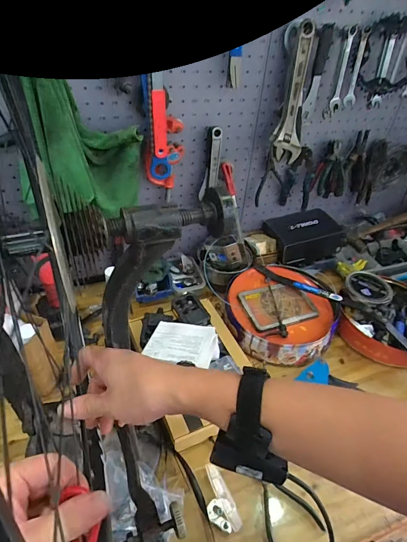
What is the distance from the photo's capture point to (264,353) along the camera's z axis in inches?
32.58

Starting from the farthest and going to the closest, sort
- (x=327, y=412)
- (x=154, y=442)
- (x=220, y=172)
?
(x=220, y=172) > (x=154, y=442) > (x=327, y=412)

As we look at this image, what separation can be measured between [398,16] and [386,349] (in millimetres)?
784

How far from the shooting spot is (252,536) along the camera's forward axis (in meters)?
0.577

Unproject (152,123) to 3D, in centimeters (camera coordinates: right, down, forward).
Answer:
(-10.8, -31.5, 73.0)

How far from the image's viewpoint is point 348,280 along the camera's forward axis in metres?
0.956

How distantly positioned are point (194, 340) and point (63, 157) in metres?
0.458

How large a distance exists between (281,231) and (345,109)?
37.6cm

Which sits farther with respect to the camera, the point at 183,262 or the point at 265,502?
the point at 183,262

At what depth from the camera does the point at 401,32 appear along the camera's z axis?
2.664 feet

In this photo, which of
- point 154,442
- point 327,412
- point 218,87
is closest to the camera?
point 327,412

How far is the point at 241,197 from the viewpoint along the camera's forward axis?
99.8cm

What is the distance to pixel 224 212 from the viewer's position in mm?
369

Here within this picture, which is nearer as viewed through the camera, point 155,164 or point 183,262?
point 155,164

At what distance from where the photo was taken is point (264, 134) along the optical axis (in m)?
0.899

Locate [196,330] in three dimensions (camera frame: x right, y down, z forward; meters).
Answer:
(-0.016, 0.134, 0.762)

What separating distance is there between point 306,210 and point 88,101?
0.689m

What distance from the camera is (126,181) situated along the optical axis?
79.0 cm

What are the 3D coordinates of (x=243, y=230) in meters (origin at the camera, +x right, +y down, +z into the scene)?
(0.128, -0.130, 1.088)

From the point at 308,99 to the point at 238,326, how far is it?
58.4 cm

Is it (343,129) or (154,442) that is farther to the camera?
(343,129)

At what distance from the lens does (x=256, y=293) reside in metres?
0.906

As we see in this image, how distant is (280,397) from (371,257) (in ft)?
3.120
